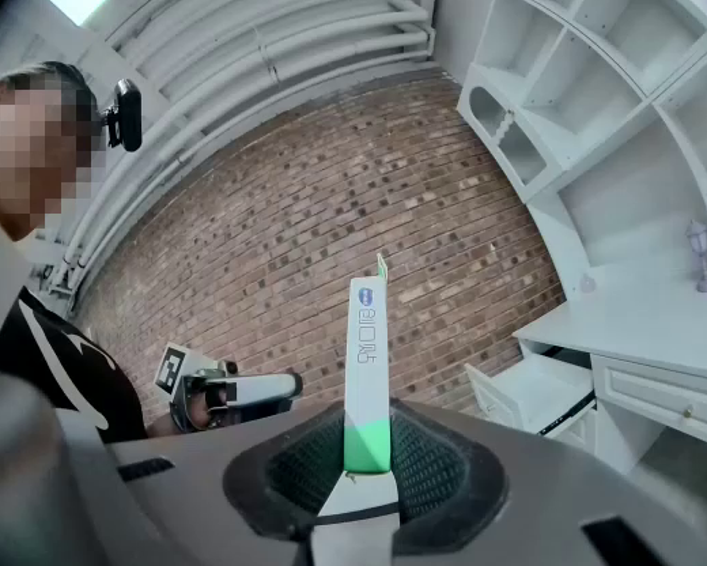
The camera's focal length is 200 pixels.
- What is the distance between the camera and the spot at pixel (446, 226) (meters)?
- 0.933 m.
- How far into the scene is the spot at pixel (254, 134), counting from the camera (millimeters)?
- 1193 mm.
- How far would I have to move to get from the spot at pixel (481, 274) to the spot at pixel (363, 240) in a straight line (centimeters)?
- 59.3 cm.
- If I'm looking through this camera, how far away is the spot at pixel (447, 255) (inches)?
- 36.0 in.
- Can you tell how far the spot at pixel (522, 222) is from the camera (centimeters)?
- 87.8 cm.
